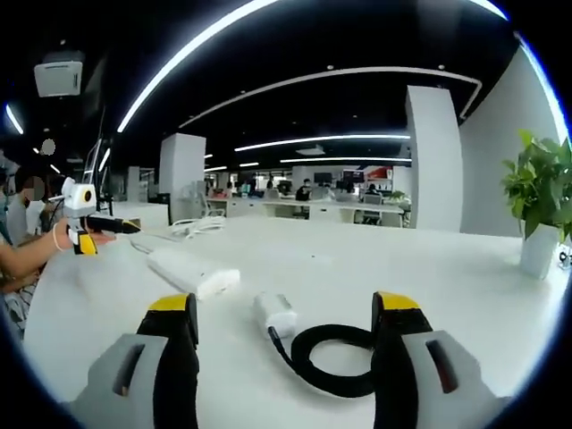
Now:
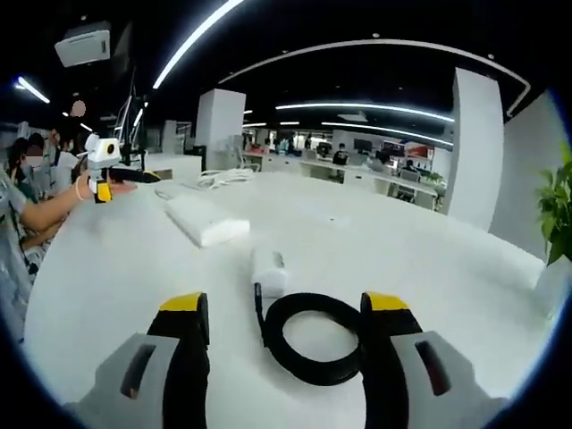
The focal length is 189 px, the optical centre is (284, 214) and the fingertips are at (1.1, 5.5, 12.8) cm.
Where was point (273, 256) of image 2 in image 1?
[278, 299]
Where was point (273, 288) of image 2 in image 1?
[285, 329]
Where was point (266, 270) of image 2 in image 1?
[277, 313]
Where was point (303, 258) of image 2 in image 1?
[300, 298]
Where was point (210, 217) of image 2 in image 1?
[201, 269]
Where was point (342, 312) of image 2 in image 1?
[357, 335]
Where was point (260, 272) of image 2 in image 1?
[272, 315]
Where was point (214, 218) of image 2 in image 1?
[206, 270]
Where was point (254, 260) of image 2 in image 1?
[262, 305]
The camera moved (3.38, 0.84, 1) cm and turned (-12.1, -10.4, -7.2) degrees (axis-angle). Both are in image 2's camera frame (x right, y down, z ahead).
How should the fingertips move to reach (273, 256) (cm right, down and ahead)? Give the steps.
Same point in image 1: (278, 299)
Lens distortion: small
Without the rotation = (278, 299) rotated by (12.1, 10.4, 7.2) degrees = (304, 256)
Disparity in x = 304 - 273 = 31 px
Pixels from centre = 304 - 284 = 20 px
Depth = (focal length · move right - pixels from centre · move ahead) / disparity = (189 · 3.38 - 20 · 1) / 31 = (638.82 - 20) / 31 = 618.82 / 31 = 20.0 cm
Right of the camera = (x - centre x) · depth / focal length = (273 - 284) · 20.0 / 189 = -1.2 cm
Down from the camera = (y - centre y) · depth / focal length = (256 - 214) · 20.0 / 189 = 4.4 cm
Offset = (right, down, depth) - fingertips = (-1.2, 4.4, 20.0) - (1.1, 5.5, 12.8) = (-2.3, -1.1, 7.2) cm
Would closing now pinch that exact spot? no
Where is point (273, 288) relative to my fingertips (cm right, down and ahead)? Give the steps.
Same point in image 1: (285, 329)
Lens distortion: noticeable, but triangulation still works here
Without the rotation = (285, 329) rotated by (12.1, 10.4, 7.2) degrees = (307, 282)
Disparity in x = 307 - 273 = 34 px
Pixels from centre = 307 - 284 = 23 px
Depth = (focal length · move right - pixels from centre · move ahead) / disparity = (189 · 3.38 - 23 · 1) / 34 = (638.82 - 23) / 34 = 615.82 / 34 = 18.1 cm
Right of the camera ≈ -1.1 cm
Down from the camera ≈ 7.5 cm
Offset = (right, down, depth) - fingertips = (-1.1, 7.5, 18.1) - (1.1, 5.5, 12.8) = (-2.2, 2.0, 5.3) cm
Would closing now pinch that exact spot? no
